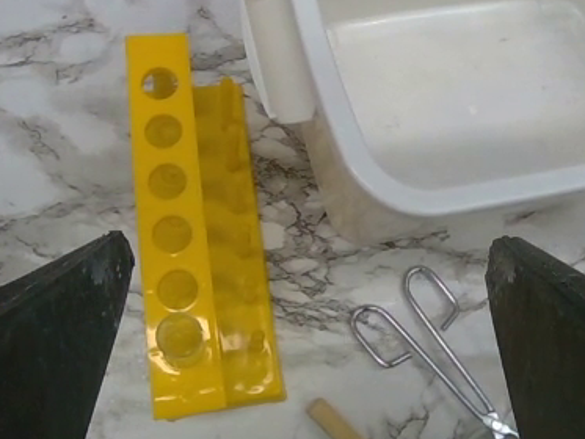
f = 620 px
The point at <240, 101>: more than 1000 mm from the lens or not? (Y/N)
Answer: N
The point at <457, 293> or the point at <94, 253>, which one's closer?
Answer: the point at <94, 253>
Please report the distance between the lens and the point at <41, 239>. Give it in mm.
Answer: 440 mm
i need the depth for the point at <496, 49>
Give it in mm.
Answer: 510 mm
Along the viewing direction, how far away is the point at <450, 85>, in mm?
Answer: 497 mm
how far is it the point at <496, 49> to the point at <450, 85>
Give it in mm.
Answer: 58 mm
